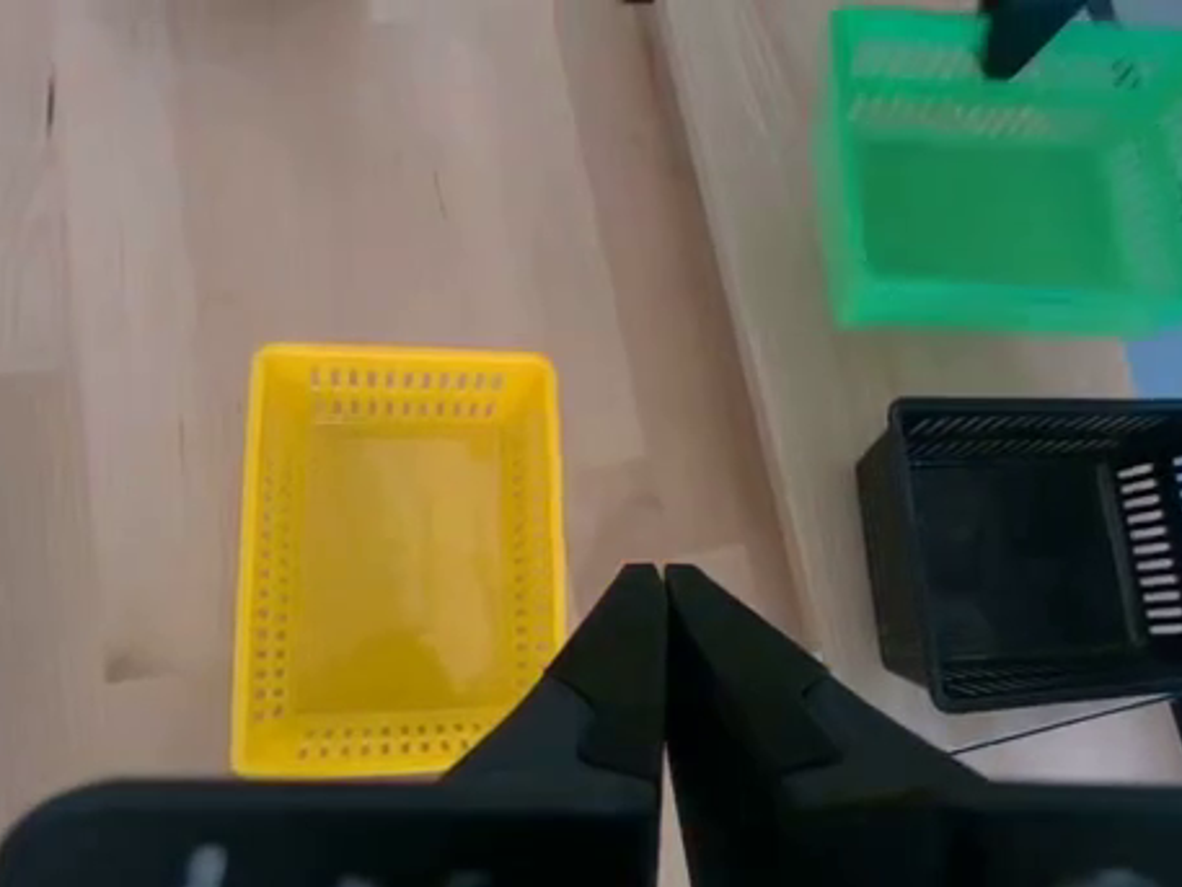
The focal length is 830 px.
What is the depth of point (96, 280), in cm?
35.7
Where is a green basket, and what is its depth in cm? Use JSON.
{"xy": [1041, 166], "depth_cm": 38.7}
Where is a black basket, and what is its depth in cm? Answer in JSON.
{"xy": [1053, 546], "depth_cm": 38.1}
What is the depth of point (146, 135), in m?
0.38
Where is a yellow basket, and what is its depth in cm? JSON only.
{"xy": [407, 554], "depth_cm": 35.9}
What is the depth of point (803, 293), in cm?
38.8
